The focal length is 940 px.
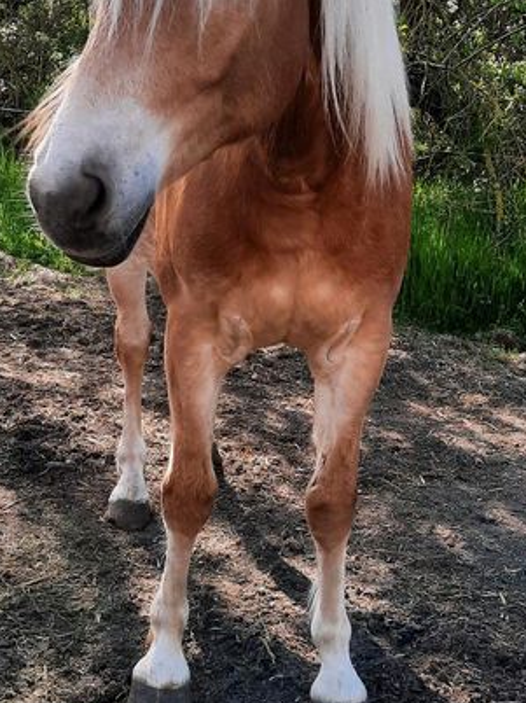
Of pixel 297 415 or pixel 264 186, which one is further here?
pixel 297 415

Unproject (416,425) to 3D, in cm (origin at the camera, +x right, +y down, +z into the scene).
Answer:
(70, 32, 430)

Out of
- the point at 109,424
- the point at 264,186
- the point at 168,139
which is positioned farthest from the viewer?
the point at 109,424

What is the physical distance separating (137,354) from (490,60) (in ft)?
11.4

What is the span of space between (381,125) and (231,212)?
42 cm

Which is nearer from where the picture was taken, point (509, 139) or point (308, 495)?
point (308, 495)

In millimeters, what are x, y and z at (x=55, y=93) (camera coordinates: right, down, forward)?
(-563, -701, 2506)

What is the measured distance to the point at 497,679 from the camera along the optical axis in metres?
2.66

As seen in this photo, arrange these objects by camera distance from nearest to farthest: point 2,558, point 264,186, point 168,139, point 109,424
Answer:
1. point 168,139
2. point 264,186
3. point 2,558
4. point 109,424

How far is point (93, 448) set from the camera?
155 inches

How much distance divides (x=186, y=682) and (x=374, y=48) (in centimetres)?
164

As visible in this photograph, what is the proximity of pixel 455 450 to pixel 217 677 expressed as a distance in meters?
1.79

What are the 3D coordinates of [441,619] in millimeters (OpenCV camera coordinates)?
(534, 790, 2912)

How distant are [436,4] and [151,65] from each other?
4.85 metres

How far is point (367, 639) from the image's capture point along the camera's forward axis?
9.28ft

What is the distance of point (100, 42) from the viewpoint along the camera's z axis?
161 cm

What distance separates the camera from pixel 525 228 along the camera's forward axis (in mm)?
5875

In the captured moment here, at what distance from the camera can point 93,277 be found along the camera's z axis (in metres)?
5.85

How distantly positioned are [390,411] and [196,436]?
84.5 inches

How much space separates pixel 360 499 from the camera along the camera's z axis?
3.63 m

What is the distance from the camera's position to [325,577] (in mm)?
2573

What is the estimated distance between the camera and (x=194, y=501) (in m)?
2.50

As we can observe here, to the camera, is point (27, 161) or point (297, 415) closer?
point (297, 415)
